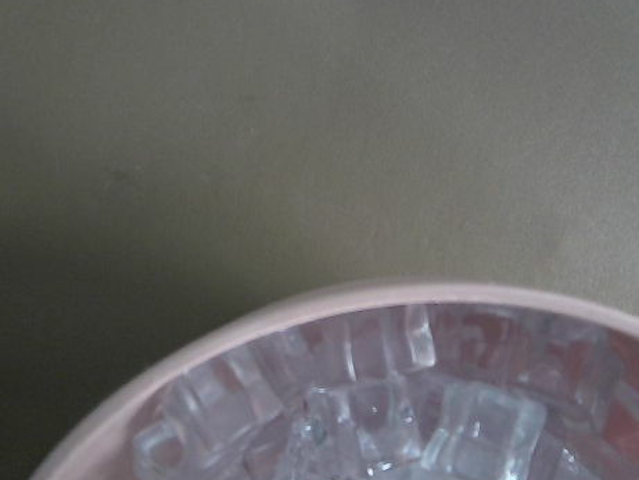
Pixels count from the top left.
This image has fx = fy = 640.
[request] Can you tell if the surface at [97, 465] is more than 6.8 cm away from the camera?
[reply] yes
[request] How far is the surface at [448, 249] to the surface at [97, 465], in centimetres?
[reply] ~12.4 cm
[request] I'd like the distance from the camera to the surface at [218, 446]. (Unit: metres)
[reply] ~0.169 m
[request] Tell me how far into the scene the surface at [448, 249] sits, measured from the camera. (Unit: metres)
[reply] ~0.216 m
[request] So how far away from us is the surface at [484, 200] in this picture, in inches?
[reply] ~8.4 in
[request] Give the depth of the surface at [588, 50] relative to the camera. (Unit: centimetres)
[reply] ~20.4 cm
